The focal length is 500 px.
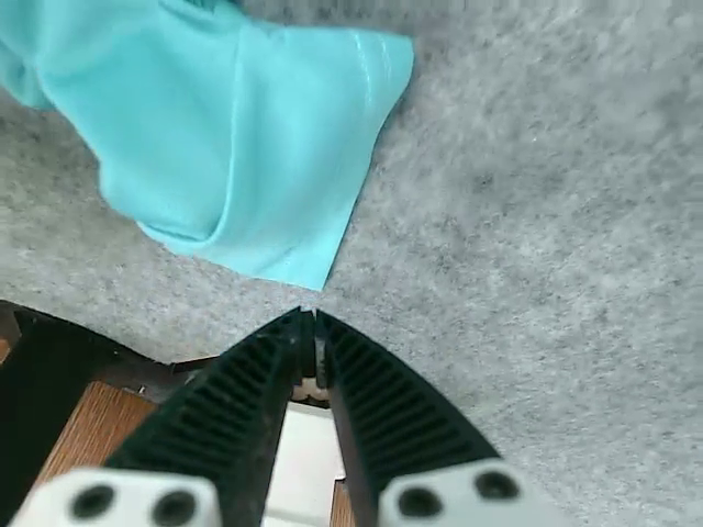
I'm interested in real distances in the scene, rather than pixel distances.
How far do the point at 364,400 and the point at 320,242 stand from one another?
0.293 feet

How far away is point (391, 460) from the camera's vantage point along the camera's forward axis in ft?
0.280

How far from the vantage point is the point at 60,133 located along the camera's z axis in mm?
168

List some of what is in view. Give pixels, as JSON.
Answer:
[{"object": "teal shirt", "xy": [243, 122]}]

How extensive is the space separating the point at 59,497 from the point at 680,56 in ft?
0.544

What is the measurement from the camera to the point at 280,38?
12.4 centimetres

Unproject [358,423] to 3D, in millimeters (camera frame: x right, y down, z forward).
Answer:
(3, 32, 95)

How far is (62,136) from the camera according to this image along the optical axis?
0.169 metres

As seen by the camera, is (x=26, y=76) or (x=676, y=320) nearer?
(x=26, y=76)

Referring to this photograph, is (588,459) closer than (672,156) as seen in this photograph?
No

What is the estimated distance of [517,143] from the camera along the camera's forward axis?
15.2 cm

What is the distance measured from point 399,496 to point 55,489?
0.168 feet

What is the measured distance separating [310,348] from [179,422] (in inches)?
1.61

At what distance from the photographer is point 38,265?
0.215m

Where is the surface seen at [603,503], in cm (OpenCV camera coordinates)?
(15.7, 15.1, 30.5)

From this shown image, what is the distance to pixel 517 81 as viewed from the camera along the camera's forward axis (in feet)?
0.457

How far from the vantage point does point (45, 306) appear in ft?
0.770

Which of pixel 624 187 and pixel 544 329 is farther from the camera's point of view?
pixel 544 329
